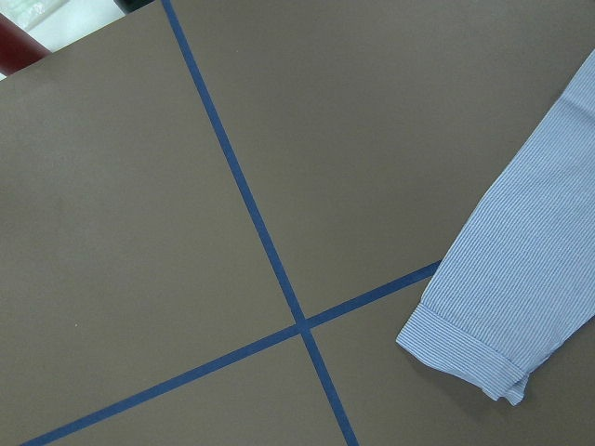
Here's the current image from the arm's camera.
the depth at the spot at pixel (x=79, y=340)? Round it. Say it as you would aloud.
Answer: Forty-five centimetres.
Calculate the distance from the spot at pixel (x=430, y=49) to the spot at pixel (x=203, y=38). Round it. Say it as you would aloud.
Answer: Twenty-five centimetres.
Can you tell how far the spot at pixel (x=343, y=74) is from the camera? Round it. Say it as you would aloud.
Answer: Forty-five centimetres.
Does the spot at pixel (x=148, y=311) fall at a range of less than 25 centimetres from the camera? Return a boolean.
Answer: False
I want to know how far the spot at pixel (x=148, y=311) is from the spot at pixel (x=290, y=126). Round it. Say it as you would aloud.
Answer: Twenty-four centimetres.
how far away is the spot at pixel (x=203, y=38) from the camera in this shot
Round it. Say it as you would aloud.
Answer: Forty-eight centimetres.
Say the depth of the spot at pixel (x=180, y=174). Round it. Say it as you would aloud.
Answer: Forty-six centimetres.
